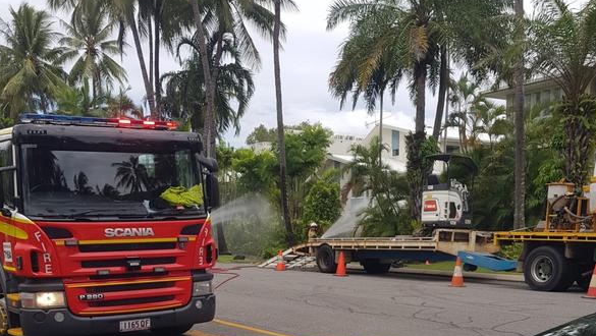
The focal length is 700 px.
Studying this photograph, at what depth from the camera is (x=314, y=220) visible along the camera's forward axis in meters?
29.8

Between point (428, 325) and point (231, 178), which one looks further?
point (231, 178)

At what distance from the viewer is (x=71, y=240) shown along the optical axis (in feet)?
25.1

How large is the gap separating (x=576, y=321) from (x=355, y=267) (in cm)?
2178

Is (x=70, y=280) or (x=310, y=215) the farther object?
(x=310, y=215)

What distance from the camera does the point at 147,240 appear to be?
26.5 feet

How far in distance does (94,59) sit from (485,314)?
39505 mm

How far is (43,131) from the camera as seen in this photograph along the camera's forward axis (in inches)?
316

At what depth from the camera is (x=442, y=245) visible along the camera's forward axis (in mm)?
18250

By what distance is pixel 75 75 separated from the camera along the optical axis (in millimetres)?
45893

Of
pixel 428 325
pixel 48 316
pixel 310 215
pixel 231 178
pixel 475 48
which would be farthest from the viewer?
pixel 231 178

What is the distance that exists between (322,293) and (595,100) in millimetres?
9253

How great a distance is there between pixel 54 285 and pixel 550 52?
15.5 m

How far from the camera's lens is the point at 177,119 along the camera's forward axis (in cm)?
3798

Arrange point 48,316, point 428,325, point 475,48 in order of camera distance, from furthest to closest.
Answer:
point 475,48 > point 428,325 > point 48,316

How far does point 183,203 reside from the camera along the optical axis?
28.3ft

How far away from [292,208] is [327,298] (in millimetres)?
17838

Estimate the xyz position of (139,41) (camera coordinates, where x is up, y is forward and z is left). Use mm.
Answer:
(5983, 33212, 7497)

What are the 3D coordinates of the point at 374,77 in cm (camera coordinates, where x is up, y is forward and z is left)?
(368, 2861, -312)

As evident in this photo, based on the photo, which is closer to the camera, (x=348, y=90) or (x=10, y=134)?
(x=10, y=134)

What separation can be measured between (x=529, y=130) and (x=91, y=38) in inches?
1160

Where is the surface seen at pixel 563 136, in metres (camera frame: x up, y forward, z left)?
(0.87, 19.57, -7.46)

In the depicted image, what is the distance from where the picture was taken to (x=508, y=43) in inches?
898
